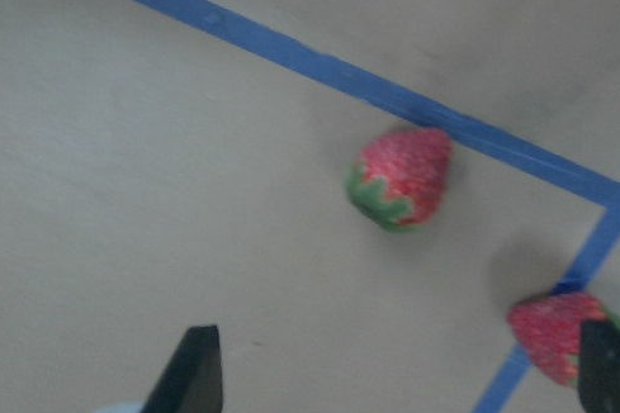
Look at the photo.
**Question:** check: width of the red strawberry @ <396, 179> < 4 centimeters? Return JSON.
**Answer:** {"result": true}

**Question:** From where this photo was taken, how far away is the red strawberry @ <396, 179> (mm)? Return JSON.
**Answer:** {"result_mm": 173}

